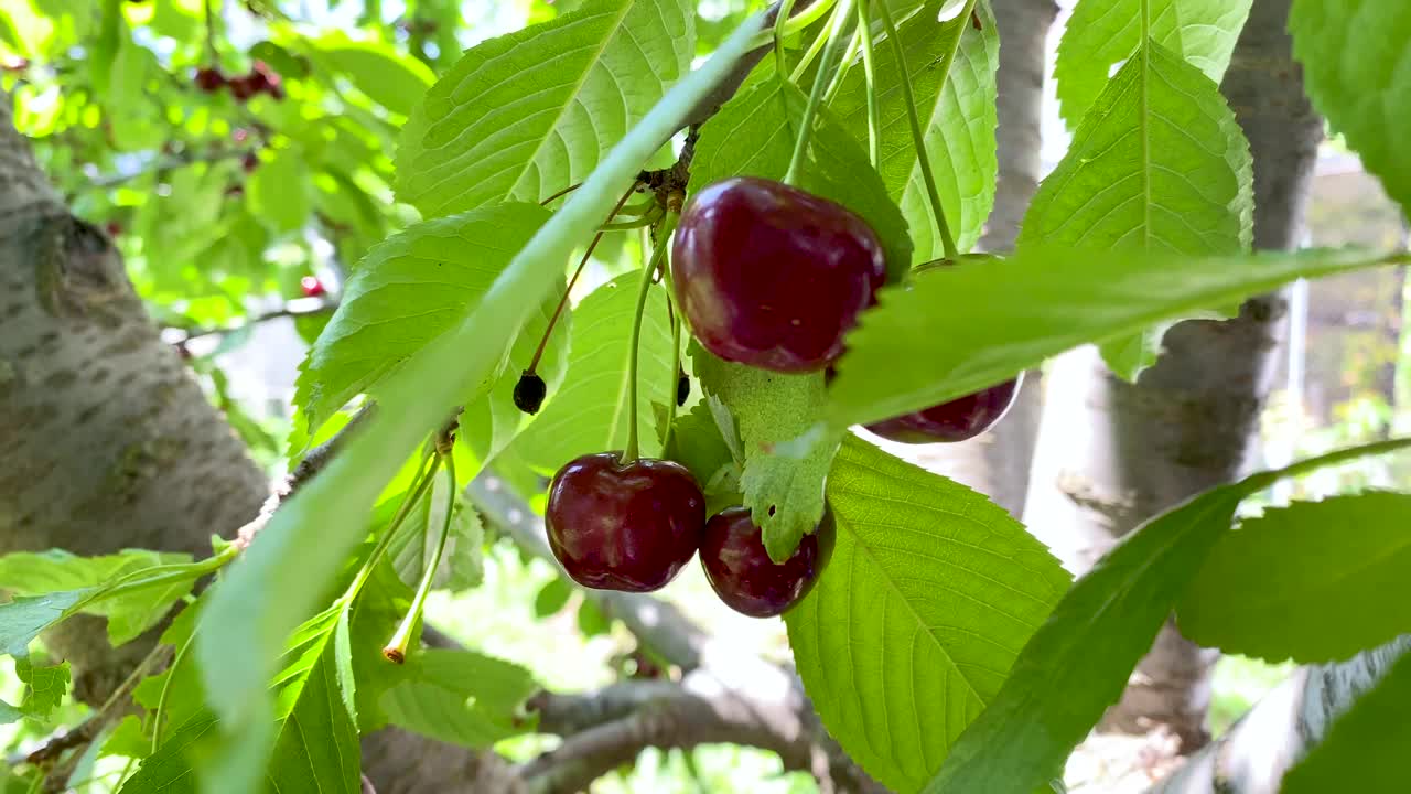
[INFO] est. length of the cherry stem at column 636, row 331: 4cm
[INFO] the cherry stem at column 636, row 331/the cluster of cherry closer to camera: the cluster of cherry
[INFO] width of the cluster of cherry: 4cm
